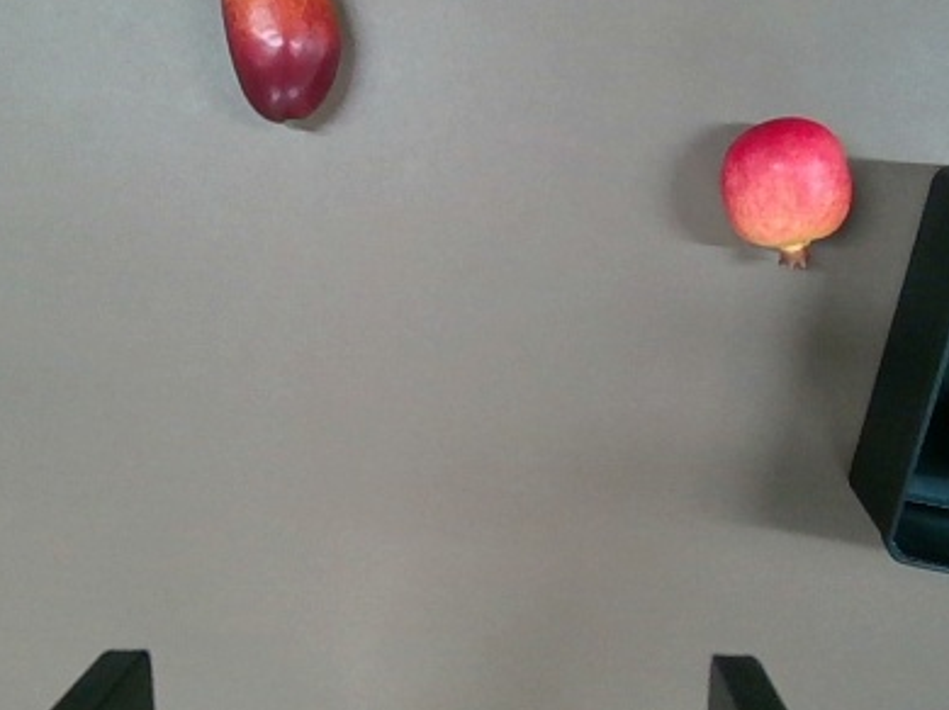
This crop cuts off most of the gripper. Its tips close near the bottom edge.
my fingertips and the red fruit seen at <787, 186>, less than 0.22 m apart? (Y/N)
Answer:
N
